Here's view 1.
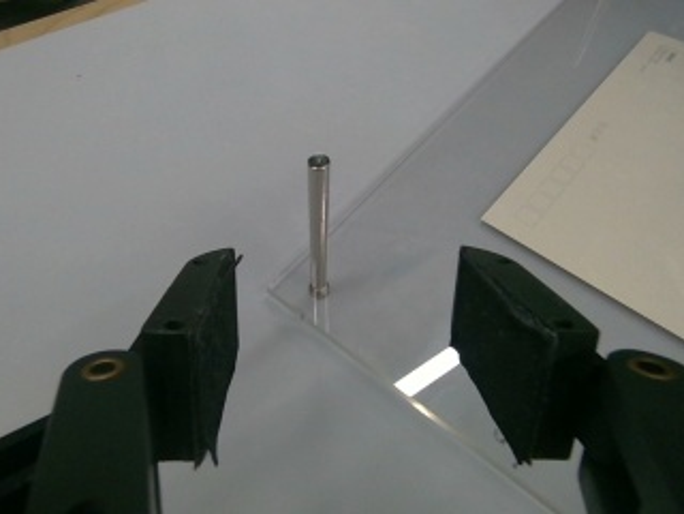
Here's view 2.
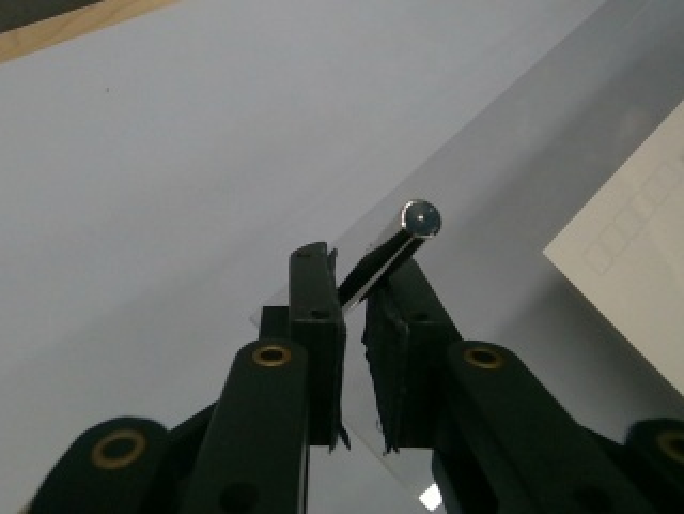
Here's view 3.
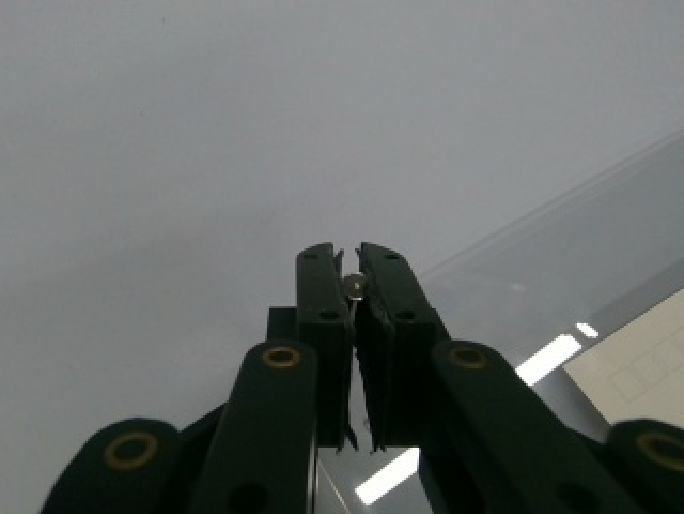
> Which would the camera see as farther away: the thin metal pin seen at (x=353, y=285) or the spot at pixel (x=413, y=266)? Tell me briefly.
The spot at pixel (x=413, y=266).
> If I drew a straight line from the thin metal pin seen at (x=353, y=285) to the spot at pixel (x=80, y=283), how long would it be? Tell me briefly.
About 95 mm, straight-line.
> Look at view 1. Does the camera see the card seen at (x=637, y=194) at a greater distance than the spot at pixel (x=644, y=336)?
Yes
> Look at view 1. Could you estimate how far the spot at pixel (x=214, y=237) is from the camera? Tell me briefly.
Approximately 197 mm.
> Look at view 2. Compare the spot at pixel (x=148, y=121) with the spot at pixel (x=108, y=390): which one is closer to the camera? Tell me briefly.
The spot at pixel (x=108, y=390), by the look of it.
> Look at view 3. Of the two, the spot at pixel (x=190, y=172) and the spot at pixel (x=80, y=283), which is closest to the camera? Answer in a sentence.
The spot at pixel (x=80, y=283) is closest.
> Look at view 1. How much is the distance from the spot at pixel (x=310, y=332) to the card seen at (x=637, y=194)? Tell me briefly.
157 mm
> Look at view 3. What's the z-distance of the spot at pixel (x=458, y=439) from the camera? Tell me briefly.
Close to 64 mm.
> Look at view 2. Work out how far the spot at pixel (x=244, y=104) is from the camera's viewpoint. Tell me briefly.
254 mm, roughly.
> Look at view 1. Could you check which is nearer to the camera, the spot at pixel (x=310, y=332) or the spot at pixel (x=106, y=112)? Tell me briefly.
the spot at pixel (x=310, y=332)
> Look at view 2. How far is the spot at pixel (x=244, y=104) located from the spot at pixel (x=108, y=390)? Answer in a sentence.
I'd say 164 mm.
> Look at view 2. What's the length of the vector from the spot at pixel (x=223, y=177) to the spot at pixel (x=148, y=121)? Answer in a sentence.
It comes to 58 mm.
